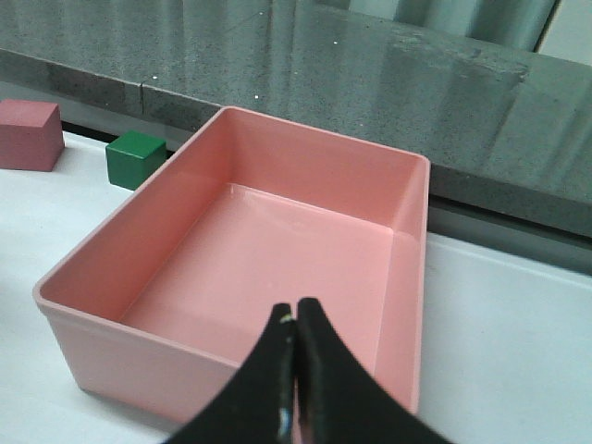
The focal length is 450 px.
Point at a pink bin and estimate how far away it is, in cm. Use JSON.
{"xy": [231, 277], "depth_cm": 43.9}
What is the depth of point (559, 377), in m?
0.413
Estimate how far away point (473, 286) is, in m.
0.493
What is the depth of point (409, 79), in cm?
72.5
